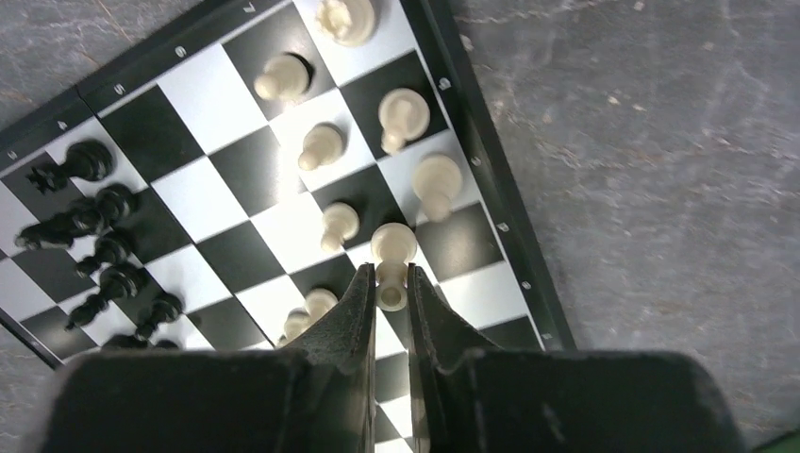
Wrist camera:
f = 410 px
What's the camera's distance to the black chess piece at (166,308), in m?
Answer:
That's 0.200 m.
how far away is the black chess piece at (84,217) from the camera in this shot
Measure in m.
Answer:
About 0.160 m from the camera.
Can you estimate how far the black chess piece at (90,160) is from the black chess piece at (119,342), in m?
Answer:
Close to 0.107 m.
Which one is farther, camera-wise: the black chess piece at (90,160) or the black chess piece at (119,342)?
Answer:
The black chess piece at (119,342).
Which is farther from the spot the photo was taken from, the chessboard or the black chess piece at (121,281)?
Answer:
The black chess piece is further.
